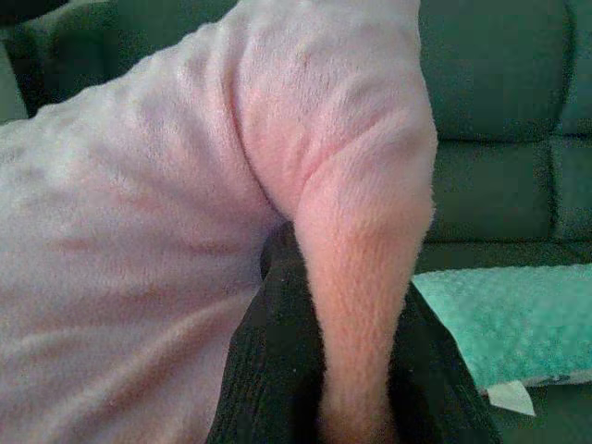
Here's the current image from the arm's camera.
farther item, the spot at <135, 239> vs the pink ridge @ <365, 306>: the spot at <135, 239>
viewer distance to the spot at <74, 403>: 3.1 inches
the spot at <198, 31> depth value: 4.8 inches
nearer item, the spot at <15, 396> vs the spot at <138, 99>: the spot at <15, 396>
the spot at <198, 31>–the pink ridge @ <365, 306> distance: 4.2 inches
